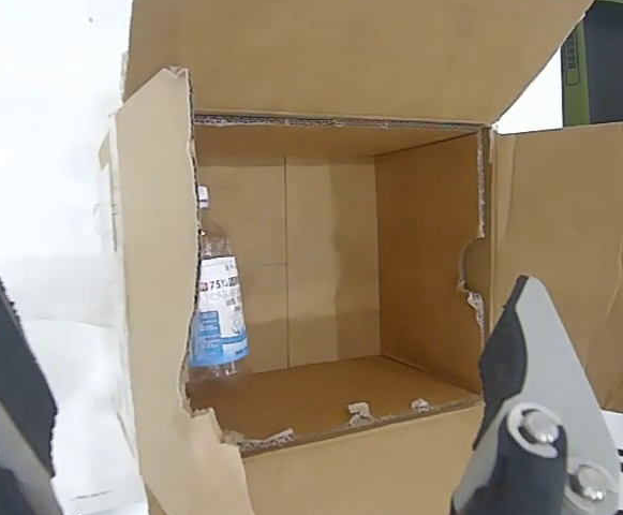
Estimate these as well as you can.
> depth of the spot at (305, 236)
about 541 mm
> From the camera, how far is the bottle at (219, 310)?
about 439 mm
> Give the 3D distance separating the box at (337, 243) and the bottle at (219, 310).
about 172 mm
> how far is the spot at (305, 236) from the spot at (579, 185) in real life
about 250 mm
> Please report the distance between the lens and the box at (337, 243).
about 559 mm
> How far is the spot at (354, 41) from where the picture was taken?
about 316 mm
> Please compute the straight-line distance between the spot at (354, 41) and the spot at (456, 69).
about 93 mm
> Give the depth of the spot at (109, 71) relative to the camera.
about 445 mm
